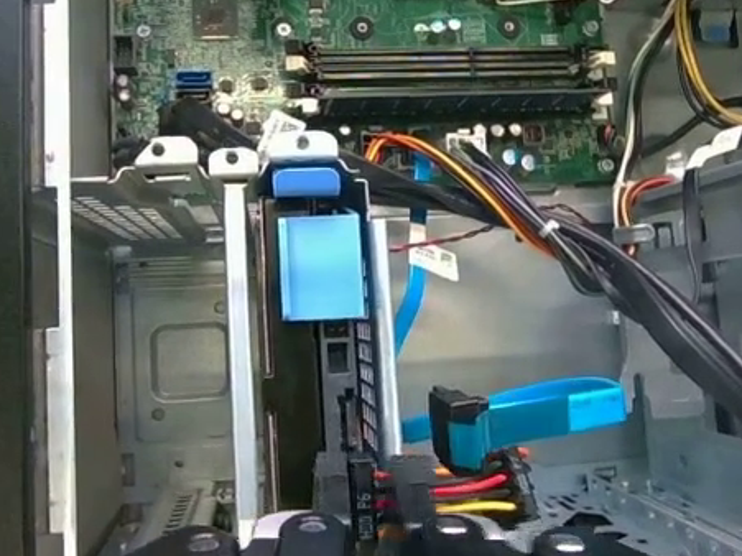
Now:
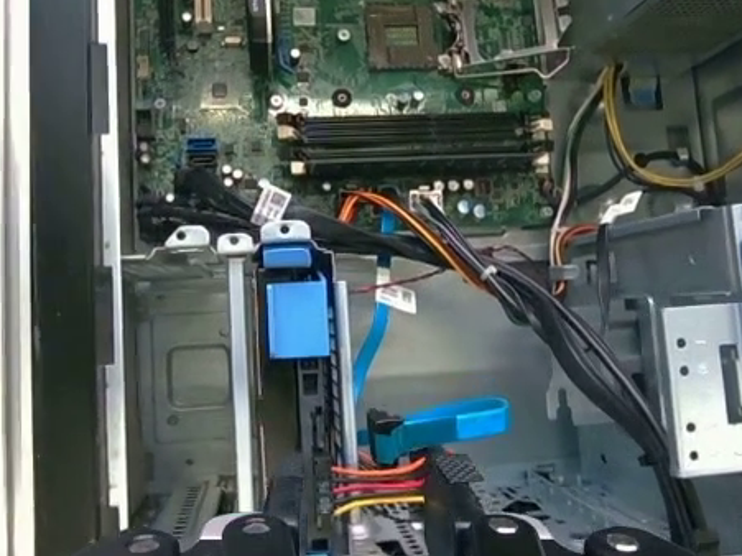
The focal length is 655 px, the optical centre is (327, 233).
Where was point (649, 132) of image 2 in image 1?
[724, 74]
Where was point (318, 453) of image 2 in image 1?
[350, 453]
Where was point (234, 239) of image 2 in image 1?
[232, 156]
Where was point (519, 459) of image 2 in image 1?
[573, 461]
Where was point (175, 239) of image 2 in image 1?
[149, 155]
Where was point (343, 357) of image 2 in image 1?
[380, 323]
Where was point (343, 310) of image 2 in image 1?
[380, 257]
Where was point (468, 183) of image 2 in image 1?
[514, 128]
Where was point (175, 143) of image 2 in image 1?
[161, 79]
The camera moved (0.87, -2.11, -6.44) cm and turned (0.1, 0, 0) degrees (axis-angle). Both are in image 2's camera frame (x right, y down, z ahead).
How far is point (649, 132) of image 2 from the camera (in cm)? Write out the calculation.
Same point in image 1: (724, 74)
Lens distortion: small
Without the rotation = (724, 74) rotated by (-0.1, 0, 0) degrees = (724, 75)
Shift in x = 724 - 649 = 75 px
Pixels from centre = 724 - 327 = 397 px
Depth = (focal length · move right - pixels from centre · move ahead) / shift = (655 · 0.87 - 397 · (-6.44)) / 75 = (569.85 - (-2556.68)) / 75 = 3126.53 / 75 = 41.7 cm
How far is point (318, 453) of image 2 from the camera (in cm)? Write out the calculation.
Same point in image 1: (350, 453)
Lens distortion: small
Without the rotation = (350, 453) rotated by (-0.1, 0, 0) degrees = (350, 454)
Shift in x = 350 - 318 = 32 px
Pixels from centre = 350 - 327 = 23 px
Depth = (focal length · move right - pixels from centre · move ahead) / shift = (655 · 0.87 - 23 · (-6.44)) / 32 = (569.85 - (-148.12)) / 32 = 717.97 / 32 = 22.4 cm
